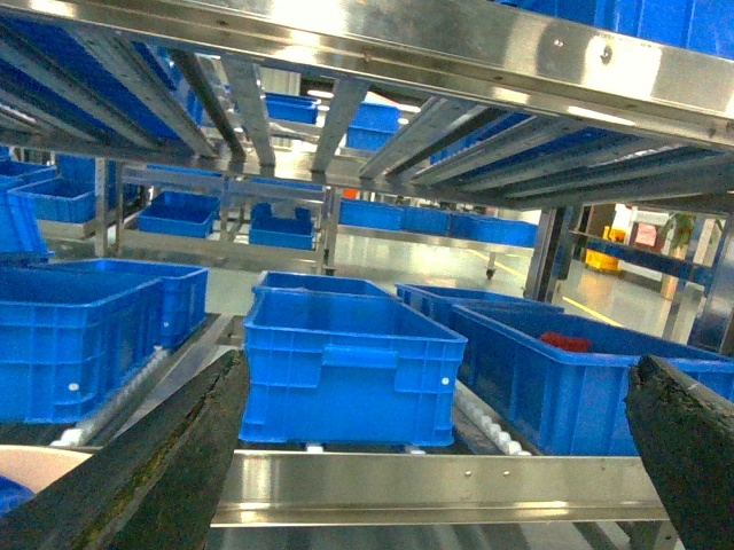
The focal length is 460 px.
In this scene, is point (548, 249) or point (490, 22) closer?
point (490, 22)

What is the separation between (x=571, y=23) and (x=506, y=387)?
1.922ft

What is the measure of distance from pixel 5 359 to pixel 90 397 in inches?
4.51

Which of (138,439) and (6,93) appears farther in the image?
(6,93)

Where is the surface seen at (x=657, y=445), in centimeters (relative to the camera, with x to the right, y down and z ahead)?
(5.2, 3.0, 8.5)

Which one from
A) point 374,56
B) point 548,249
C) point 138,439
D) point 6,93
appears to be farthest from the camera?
point 548,249

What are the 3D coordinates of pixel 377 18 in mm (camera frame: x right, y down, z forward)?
(0, -289, 495)

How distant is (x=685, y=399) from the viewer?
0.096 metres

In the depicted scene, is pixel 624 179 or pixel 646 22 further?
pixel 624 179

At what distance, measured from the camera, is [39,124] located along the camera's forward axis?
1211 millimetres

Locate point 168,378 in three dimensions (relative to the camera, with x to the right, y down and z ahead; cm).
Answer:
(-40.9, 18.5, 89.1)

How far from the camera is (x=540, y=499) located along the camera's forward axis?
0.699 meters

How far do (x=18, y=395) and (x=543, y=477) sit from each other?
2.423 ft

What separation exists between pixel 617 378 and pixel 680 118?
0.384m

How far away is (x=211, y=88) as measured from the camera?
2.589ft

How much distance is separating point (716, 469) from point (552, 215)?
1394 mm

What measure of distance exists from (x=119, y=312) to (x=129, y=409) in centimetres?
16.3

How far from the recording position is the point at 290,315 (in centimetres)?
102.9

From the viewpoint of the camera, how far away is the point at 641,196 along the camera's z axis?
101.9 cm

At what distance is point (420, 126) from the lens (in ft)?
2.523

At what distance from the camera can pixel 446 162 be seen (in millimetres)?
1145

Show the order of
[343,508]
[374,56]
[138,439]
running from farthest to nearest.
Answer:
[343,508] > [374,56] > [138,439]

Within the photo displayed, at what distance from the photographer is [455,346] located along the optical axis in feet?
2.142
